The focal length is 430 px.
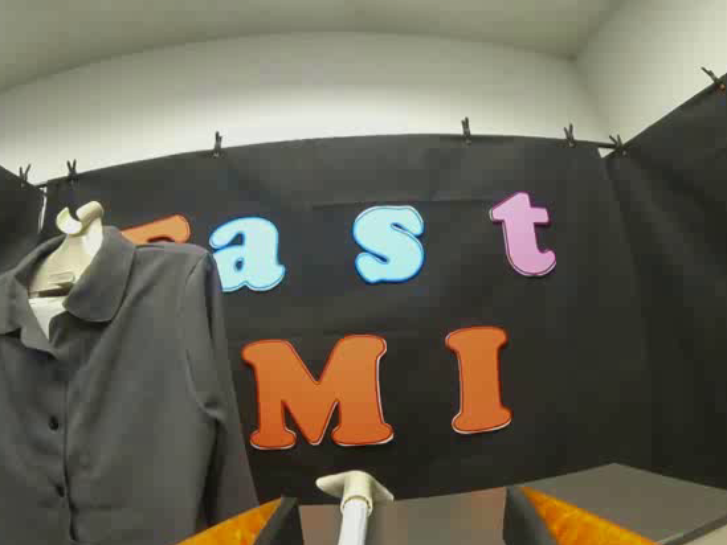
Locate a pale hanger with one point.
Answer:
[76,241]

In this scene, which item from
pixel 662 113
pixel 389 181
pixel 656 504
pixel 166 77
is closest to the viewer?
pixel 656 504

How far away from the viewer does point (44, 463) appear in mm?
379

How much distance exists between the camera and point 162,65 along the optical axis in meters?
2.021

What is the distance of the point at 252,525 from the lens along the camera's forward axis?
0.112 meters

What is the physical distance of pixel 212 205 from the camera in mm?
1284

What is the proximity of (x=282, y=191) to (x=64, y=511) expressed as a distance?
1132 millimetres

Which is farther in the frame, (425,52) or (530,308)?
(425,52)

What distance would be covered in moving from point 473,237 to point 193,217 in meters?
0.847

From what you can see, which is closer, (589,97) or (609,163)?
(609,163)

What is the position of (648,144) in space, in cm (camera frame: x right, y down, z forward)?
(94.0, -53.7, 118.5)

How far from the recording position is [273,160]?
1.356 m

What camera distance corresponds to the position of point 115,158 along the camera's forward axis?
176.5 cm

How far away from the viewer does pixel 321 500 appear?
3.330 ft

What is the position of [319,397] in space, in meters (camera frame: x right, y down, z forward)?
(-0.119, 0.374, 1.093)

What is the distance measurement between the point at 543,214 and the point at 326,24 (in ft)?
6.021

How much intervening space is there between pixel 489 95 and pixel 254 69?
121.2 centimetres

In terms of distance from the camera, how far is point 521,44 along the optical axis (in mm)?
2187

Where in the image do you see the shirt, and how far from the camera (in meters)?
(96, 412), 0.414 meters
